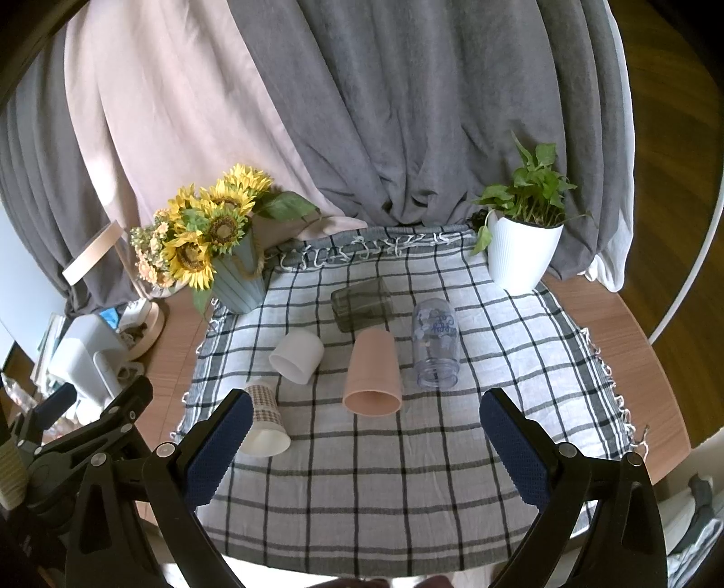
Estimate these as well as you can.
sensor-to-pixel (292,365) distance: 374 millimeters
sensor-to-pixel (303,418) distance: 369 millimeters
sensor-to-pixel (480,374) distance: 378 millimeters
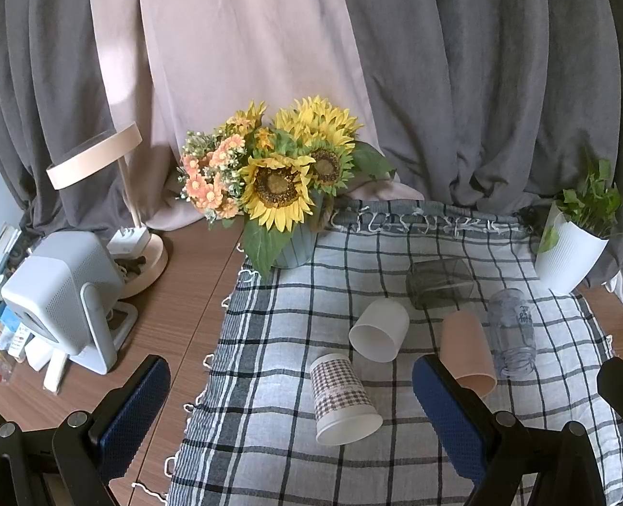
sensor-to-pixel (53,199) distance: 637 millimeters
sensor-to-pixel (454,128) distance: 453 millimeters
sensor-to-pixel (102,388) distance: 334 millimeters
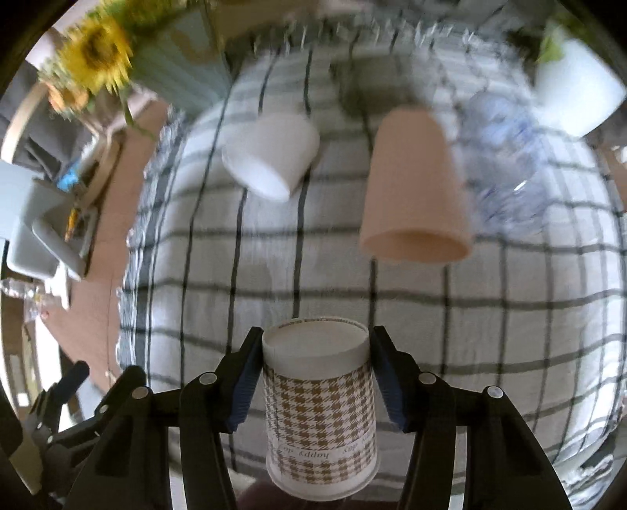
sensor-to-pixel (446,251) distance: 150 millimeters
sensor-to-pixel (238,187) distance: 226 millimeters
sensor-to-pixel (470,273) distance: 165 millimeters
